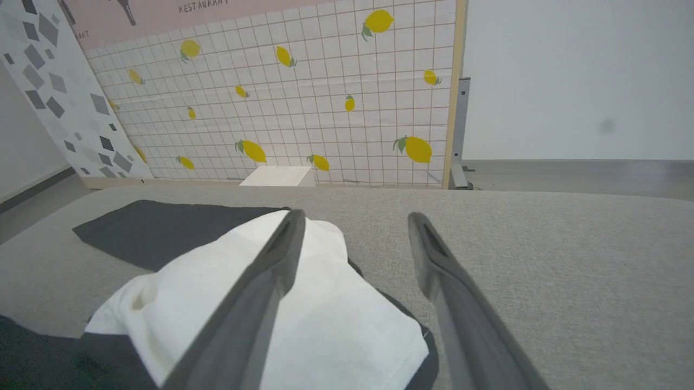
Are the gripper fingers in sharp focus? No, they're a bit blurry
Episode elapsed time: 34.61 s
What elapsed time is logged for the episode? The logged elapsed time is 34.61 s.
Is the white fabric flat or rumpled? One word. Rumpled
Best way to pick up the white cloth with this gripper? Pinch a raised fold, lift gently
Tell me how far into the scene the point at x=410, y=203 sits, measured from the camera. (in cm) Around 34.2 centimetres.
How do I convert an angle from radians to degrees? Multiply the radians by 180 and divide by pi.
